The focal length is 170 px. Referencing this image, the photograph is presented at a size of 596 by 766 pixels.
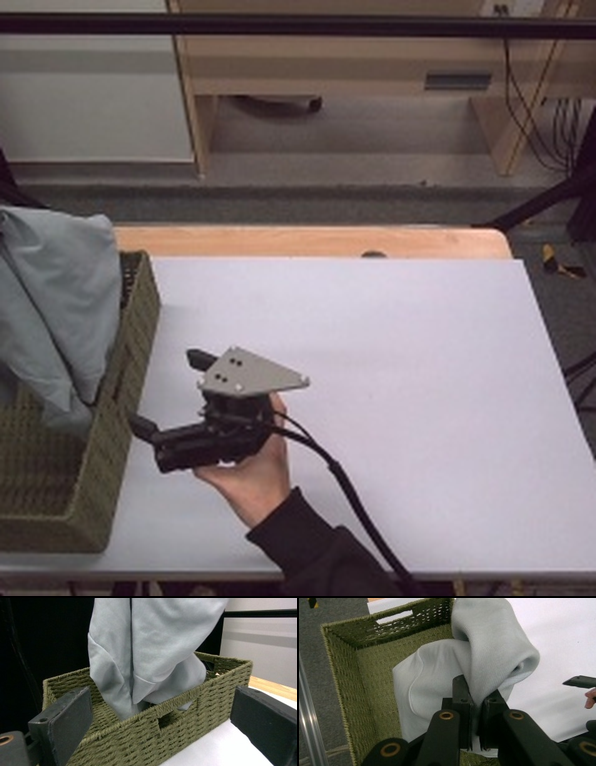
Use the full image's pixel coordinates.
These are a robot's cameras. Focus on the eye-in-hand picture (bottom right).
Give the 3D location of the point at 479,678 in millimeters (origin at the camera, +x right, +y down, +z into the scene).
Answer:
(17, -2, 92)

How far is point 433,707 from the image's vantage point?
0.505 feet

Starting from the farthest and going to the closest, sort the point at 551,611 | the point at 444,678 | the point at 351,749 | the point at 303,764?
1. the point at 303,764
2. the point at 551,611
3. the point at 351,749
4. the point at 444,678

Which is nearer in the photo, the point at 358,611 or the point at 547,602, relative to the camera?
the point at 547,602

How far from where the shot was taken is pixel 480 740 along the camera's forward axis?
0.09 m

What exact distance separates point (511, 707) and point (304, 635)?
1.32m

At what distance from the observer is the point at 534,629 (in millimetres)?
447

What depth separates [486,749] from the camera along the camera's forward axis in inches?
3.36

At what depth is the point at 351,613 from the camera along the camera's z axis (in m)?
1.10

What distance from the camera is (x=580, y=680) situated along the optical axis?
0.26 m

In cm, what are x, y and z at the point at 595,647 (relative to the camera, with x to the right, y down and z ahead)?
(40.5, -9.4, 44.6)

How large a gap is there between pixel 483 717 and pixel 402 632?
1.221 ft

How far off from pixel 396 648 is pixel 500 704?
386 millimetres

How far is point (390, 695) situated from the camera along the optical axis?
1.346 feet

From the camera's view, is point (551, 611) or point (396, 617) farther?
point (551, 611)

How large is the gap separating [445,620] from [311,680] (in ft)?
3.59

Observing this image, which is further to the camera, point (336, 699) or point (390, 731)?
point (336, 699)

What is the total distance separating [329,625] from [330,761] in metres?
1.10

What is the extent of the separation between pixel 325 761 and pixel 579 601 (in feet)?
4.77

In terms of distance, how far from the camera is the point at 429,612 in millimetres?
374

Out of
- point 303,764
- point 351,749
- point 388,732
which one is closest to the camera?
point 351,749

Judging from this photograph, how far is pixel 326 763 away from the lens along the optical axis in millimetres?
1057

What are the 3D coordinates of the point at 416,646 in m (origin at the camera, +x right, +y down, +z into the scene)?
(-0.077, -0.090, 0.424)
